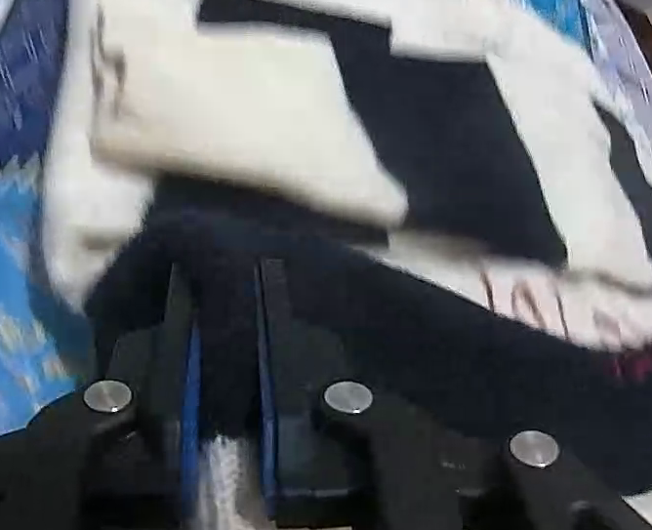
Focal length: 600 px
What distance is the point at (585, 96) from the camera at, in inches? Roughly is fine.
14 in from the camera.
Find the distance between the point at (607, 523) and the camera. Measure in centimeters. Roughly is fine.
6 cm or so.
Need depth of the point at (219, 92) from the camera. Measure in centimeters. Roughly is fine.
About 23 cm.
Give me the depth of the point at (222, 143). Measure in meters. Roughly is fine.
Its depth is about 0.22 m.
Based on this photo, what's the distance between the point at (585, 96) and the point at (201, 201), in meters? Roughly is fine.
0.28 m
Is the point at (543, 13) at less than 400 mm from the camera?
no
